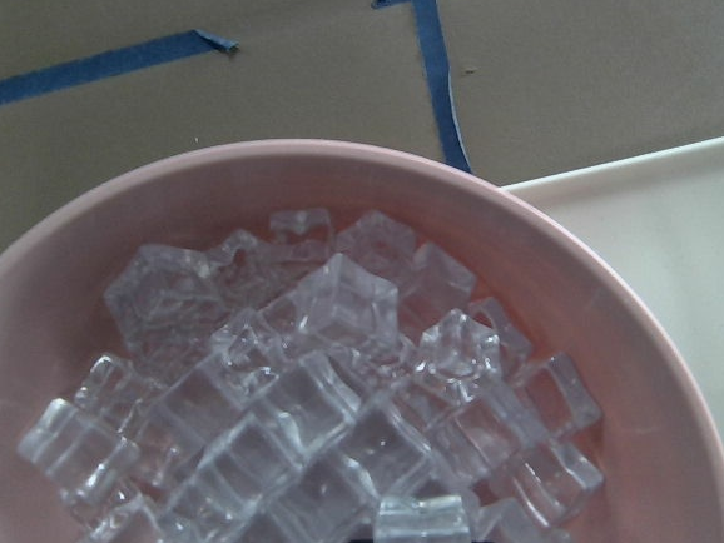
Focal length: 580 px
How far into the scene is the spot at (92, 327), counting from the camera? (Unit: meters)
0.180m or so.
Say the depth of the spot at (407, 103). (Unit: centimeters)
22.7cm from the camera.
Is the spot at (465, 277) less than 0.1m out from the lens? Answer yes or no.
No
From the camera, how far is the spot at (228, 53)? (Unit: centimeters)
Somewhere near 23.0cm.
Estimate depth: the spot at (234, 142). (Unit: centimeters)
Around 23.2cm.
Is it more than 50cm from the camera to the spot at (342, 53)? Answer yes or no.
No
